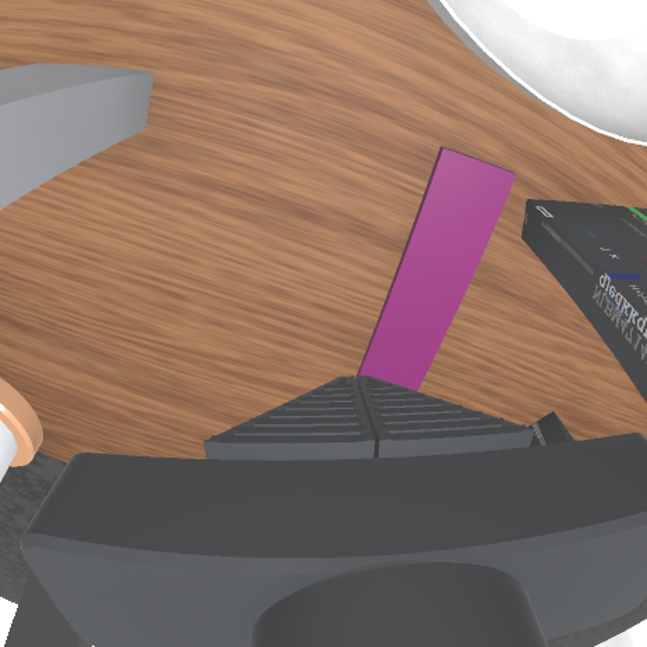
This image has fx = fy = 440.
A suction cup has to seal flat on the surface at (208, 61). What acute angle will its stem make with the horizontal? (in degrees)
90 degrees
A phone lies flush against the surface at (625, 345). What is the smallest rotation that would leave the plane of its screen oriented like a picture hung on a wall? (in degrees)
0 degrees
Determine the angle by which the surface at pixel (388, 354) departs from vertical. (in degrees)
90 degrees
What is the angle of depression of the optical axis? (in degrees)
56 degrees
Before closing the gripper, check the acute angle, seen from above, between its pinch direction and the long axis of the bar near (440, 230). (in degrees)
76 degrees
